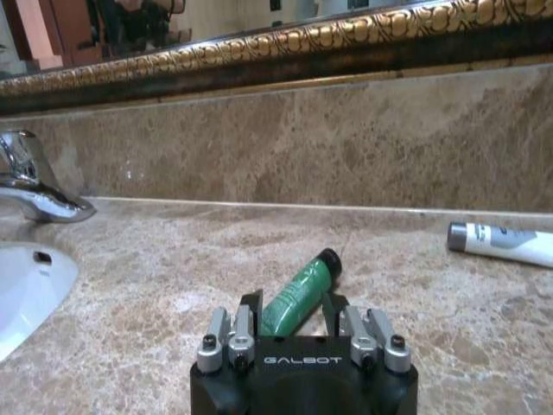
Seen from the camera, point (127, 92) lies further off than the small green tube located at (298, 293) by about 22 cm.
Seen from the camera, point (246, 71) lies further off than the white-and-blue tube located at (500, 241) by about 12 cm.
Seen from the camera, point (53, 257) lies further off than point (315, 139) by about 7 cm.
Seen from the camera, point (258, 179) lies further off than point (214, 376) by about 30 cm.
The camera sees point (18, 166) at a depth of 44 cm.
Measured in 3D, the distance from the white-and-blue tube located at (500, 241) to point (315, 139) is 22 cm.
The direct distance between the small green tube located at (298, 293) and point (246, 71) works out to 25 cm.
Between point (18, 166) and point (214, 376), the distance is 51 cm.
